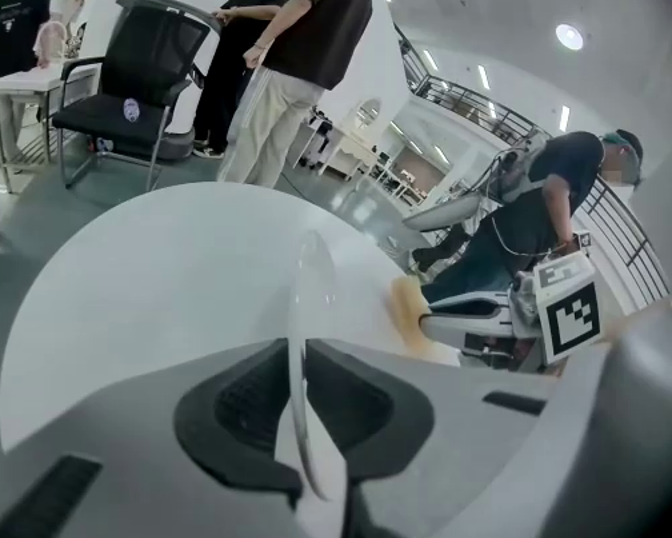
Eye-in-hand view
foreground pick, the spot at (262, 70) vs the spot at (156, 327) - The spot at (156, 327).
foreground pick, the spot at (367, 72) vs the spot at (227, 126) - The spot at (227, 126).
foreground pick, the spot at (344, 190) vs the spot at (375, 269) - The spot at (375, 269).
